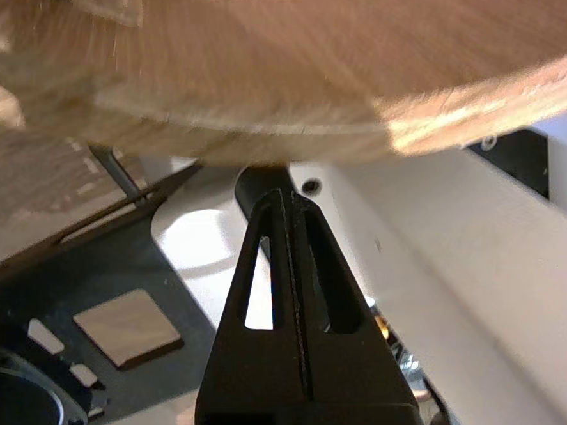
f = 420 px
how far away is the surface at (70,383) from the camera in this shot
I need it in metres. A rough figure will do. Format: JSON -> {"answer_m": 0.27}
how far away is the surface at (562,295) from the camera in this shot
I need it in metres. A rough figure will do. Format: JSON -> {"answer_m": 0.10}
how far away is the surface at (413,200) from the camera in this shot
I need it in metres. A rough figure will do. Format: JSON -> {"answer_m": 0.15}
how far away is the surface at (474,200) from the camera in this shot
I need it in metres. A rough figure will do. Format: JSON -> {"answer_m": 0.14}
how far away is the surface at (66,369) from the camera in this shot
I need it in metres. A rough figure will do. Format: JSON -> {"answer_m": 0.27}
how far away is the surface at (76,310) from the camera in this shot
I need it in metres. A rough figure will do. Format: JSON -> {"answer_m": 0.25}
